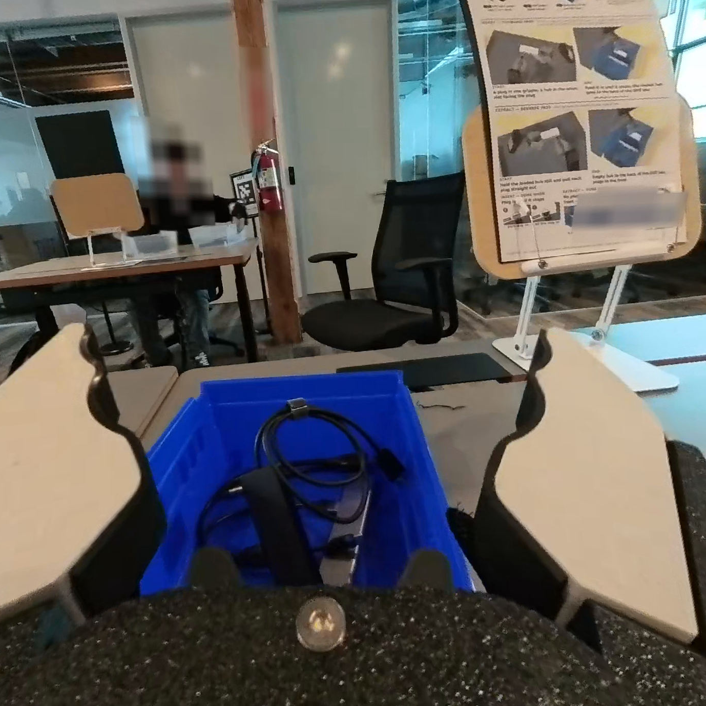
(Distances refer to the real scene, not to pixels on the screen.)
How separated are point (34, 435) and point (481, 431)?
481mm

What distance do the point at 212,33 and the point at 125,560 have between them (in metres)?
4.225

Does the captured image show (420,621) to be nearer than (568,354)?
Yes

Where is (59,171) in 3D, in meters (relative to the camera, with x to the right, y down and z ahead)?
(-1.213, -0.745, 1.580)

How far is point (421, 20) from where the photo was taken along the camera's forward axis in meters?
3.440

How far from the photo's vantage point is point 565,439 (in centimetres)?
8.2

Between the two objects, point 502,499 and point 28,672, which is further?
point 502,499

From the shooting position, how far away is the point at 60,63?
3.192 meters

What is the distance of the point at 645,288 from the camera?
3284 millimetres

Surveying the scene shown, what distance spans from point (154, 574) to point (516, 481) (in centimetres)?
30.5

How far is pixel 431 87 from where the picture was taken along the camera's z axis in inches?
143.31

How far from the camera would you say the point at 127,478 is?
6.8cm

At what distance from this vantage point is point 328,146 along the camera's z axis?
11.941ft

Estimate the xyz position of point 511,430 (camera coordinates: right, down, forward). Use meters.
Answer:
(0.181, 0.089, 0.502)

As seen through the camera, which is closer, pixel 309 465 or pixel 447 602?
pixel 447 602

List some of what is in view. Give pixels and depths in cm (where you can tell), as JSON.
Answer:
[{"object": "coiled black USB cable", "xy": [308, 439]}, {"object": "office chair", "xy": [389, 274]}, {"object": "silver hub", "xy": [350, 512], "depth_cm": 37.5}, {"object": "white stand", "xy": [639, 375], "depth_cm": 60.5}, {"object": "blue bin", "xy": [389, 407], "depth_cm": 43.0}, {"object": "dark hub", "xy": [279, 524], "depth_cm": 28.2}]

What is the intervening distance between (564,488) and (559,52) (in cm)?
69.7

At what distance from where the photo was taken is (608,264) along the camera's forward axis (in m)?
0.590
